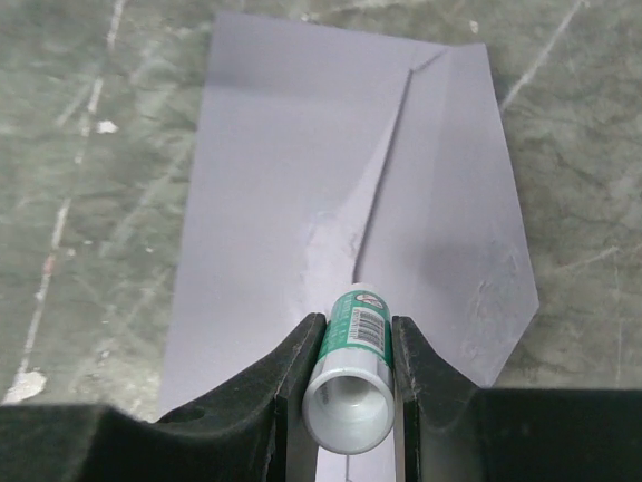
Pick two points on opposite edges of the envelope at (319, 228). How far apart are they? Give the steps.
Real span ~ 16.2 cm
Edge pixels: (186, 211), (529, 255)
Span in the image = sqrt((529 - 186)**2 + (255 - 211)**2) = 346 px
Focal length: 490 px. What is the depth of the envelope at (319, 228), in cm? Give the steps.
Depth = focal length * real span / span in the image = 490 * 16.2 / 346 = 22.9 cm
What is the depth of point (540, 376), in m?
0.231
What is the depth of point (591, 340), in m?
0.231
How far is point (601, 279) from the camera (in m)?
0.230
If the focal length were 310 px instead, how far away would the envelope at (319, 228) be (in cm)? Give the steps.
Depth = focal length * real span / span in the image = 310 * 16.2 / 346 = 14.5 cm
